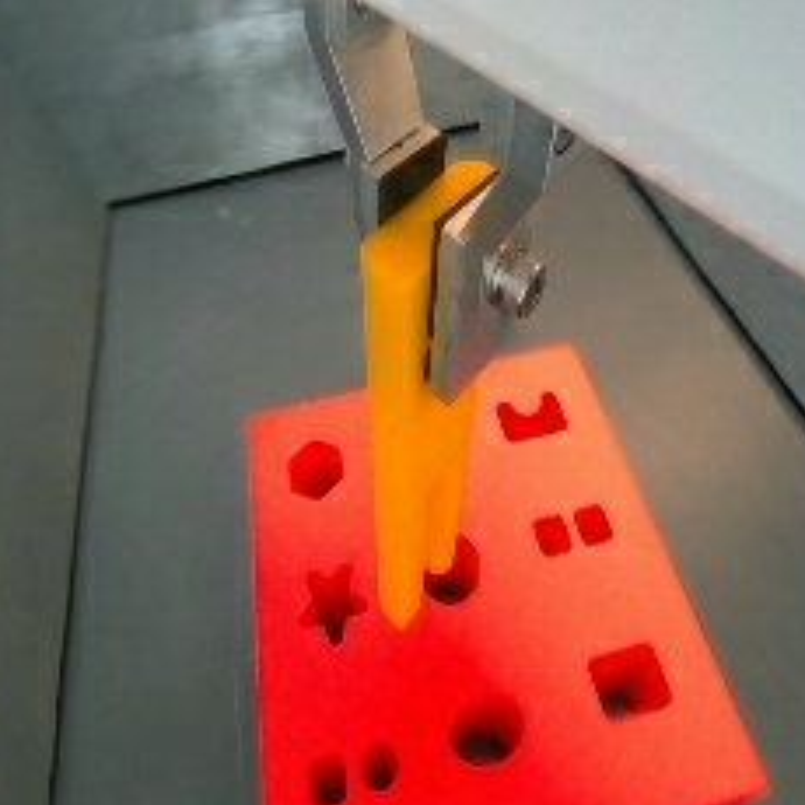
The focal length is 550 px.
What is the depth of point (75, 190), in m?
0.541
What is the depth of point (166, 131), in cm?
58.6
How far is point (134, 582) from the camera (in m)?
0.367
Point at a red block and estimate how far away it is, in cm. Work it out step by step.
Pixel: (558, 701)
Edge pixels: (262, 678), (682, 584)
Apparent size = √((682 - 262)² + (678 - 584)²) = 430 px
Real size ≈ 22.9 cm
Distance from the camera = focal length × real size / apparent size = 550 × 22.9 / 430 = 29.3 cm
